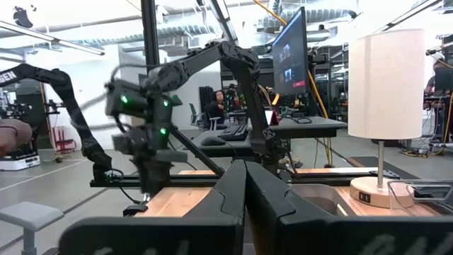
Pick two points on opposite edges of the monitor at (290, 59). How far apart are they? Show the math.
True span ≈ 36.3 cm
Edge pixels: (288, 23), (292, 94)
Apparent span = √((292 - 288)² + (94 - 23)²) = 71 px
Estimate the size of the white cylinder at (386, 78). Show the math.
True span ≈ 23.8 cm
Edge pixels: (385, 139), (387, 32)
Apparent span = √((387 - 385)² + (139 - 32)²) = 107 px
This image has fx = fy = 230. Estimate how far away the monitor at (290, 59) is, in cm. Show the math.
Depth = focal length × true span / apparent span = 230 × 36.3 / 71 = 117.6 cm
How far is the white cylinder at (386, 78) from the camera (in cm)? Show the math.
Depth = focal length × true span / apparent span = 230 × 23.8 / 107 = 51.2 cm
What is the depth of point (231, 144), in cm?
112.6
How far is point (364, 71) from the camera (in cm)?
54.1
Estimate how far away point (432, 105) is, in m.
3.542
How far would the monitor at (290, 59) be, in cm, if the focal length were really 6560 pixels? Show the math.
Depth = focal length × true span / apparent span = 6560 × 36.3 / 71 = 3353.9 cm
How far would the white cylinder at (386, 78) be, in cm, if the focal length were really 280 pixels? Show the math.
Depth = focal length × true span / apparent span = 280 × 23.8 / 107 = 62.3 cm
